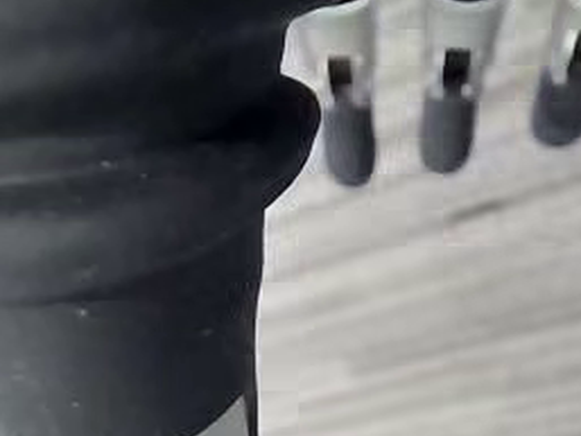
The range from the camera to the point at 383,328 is 66.1 cm.
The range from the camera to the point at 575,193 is 55.8 cm.
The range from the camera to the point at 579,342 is 54.7 cm.
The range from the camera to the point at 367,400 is 66.5 cm.
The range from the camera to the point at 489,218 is 60.5 cm.
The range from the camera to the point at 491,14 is 13.1 cm.
